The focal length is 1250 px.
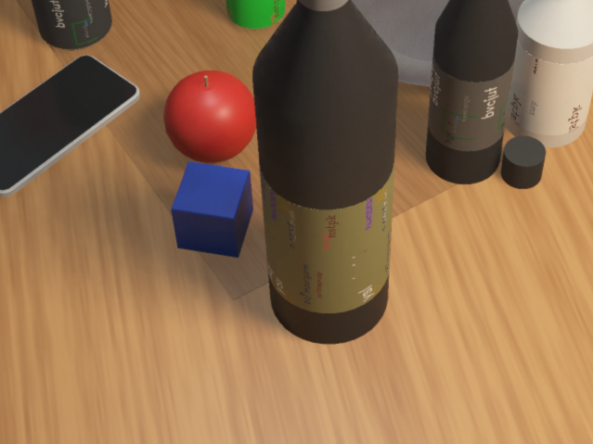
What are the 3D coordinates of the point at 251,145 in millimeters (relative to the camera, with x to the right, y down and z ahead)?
(-37, -63, 1029)

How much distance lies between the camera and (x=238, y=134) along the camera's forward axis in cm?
97.9

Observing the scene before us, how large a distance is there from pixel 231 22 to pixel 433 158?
0.248 meters

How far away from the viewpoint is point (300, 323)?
894 mm

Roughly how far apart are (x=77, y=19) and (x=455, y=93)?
0.352 m

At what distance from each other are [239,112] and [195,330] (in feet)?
0.582

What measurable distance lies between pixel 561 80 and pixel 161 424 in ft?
1.303

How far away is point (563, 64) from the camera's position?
0.944 meters

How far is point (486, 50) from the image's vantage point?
2.903 feet

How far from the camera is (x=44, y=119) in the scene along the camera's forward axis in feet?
3.425

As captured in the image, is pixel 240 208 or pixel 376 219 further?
pixel 240 208

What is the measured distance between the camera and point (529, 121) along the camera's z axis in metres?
1.001

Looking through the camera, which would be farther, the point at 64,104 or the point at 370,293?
the point at 64,104

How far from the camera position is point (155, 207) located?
99.2cm

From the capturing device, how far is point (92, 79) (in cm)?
107.2

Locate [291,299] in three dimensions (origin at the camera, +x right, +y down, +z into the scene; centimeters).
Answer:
(-0.3, 5.5, 87.7)
